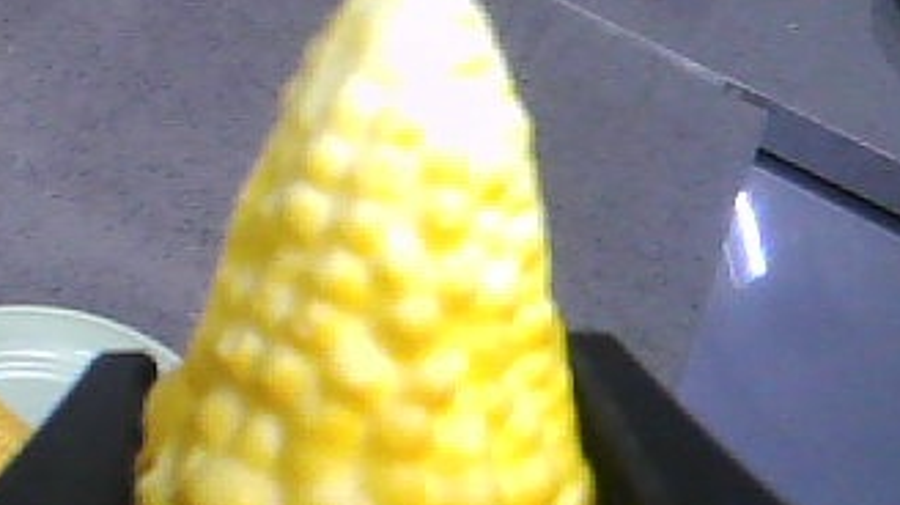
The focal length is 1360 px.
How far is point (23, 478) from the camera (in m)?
0.095
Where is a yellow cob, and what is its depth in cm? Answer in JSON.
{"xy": [366, 492], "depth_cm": 9.2}
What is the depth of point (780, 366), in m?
1.028
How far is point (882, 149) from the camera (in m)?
0.905
